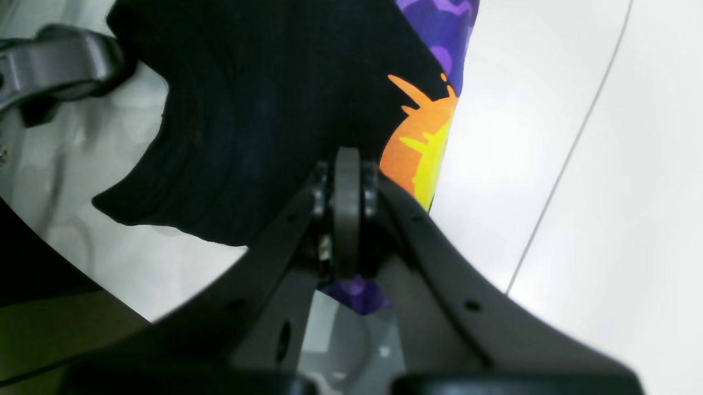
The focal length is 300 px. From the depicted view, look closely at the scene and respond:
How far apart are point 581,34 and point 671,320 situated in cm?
16.0

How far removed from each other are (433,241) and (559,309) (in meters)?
0.14

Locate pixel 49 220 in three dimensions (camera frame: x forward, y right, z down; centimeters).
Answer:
(29.5, -30.1, 2.3)

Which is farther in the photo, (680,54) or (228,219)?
(228,219)

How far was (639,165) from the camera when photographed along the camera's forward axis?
157 millimetres

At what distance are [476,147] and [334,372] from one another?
176 mm

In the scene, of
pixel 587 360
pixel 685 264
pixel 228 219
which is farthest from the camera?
pixel 228 219

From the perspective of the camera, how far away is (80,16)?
299mm

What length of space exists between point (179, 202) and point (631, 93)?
29.9 centimetres

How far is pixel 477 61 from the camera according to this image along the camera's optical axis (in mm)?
185

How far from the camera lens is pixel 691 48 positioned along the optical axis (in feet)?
0.50

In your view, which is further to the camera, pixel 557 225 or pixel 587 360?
pixel 557 225

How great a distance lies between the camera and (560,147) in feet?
0.56

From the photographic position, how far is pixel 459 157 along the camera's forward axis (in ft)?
0.61

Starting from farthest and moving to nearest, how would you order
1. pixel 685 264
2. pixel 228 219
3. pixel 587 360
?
pixel 228 219, pixel 685 264, pixel 587 360

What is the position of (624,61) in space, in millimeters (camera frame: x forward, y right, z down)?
(161, 147, -74)

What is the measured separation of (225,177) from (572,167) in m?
0.23

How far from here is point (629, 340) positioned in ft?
0.51

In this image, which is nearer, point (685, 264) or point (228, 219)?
point (685, 264)

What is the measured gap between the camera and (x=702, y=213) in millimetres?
149

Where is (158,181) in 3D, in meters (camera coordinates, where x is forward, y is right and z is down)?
(0.234, -0.151, -0.013)

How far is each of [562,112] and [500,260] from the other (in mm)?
91

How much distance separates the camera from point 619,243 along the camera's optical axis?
15.9cm
